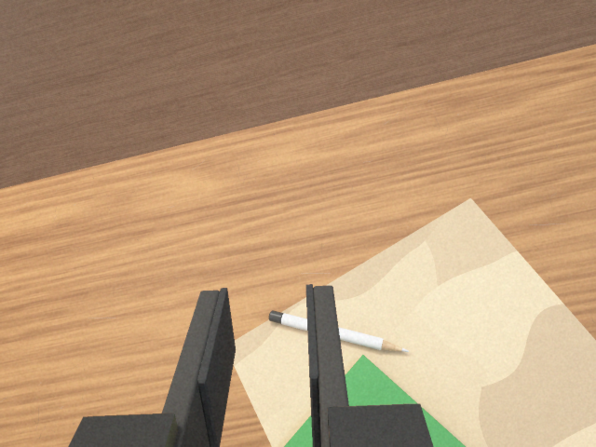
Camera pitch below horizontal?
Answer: 64 deg
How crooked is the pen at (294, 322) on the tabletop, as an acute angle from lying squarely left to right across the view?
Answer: 16 deg
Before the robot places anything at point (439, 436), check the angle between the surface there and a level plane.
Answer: 0 deg
